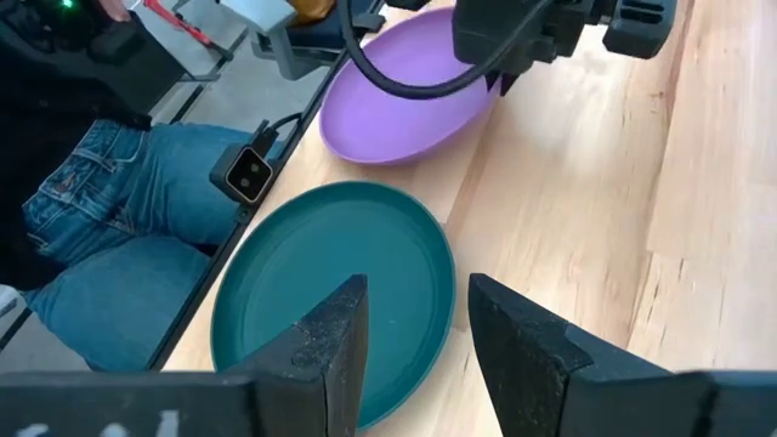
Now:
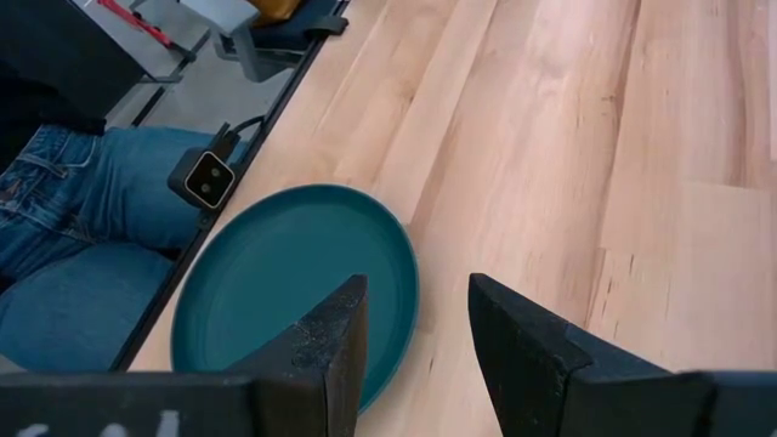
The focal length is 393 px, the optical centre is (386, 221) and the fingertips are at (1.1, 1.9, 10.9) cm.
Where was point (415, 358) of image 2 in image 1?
[451, 358]
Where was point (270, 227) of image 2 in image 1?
[305, 223]
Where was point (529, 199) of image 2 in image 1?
[571, 199]
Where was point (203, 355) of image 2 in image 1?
[242, 352]
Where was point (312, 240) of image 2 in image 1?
[347, 237]
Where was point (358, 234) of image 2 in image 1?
[394, 232]
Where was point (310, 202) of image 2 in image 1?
[346, 198]
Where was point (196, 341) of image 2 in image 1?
[234, 338]
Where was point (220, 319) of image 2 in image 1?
[256, 316]
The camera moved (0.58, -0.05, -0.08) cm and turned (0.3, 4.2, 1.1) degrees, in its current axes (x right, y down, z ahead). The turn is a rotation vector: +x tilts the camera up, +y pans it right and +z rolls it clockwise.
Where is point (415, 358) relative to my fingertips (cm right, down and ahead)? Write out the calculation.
Match in image 1: (451, 358)
Lens distortion: small
With the camera's turn undone = (451, 358) rotated by (-0.3, -4.2, -1.1) degrees = (424, 358)
Disparity in x = 424 - 415 = 9 px, too small to triangulate
Estimated depth ~ 26.8 cm
Right of the camera = (x - centre x) * depth / focal length = (415 - 386) * 26.8 / 393 = 2.0 cm
Down from the camera = (y - centre y) * depth / focal length = (358 - 221) * 26.8 / 393 = 9.3 cm
Offset = (right, down, depth) - fingertips = (2.0, 9.3, 26.8) - (1.1, 1.9, 10.9) = (0.9, 7.4, 15.9) cm
Would the fingertips close on that exact spot? no
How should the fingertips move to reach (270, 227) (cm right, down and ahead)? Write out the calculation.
Match in image 1: (305, 223)
Lens distortion: small
With the camera's turn undone = (305, 223) rotated by (-0.3, -4.2, -1.1) degrees = (275, 227)
Disparity in x = 275 - 270 = 5 px, too small to triangulate
Estimated depth ~ 35.0 cm
Right of the camera = (x - centre x) * depth / focal length = (270 - 386) * 35.0 / 393 = -10.3 cm
Down from the camera = (y - centre y) * depth / focal length = (227 - 221) * 35.0 / 393 = 0.5 cm
Offset = (right, down, depth) - fingertips = (-10.3, 0.5, 35.0) - (1.1, 1.9, 10.9) = (-11.4, -1.4, 24.1) cm
Would the fingertips close on that exact spot? no
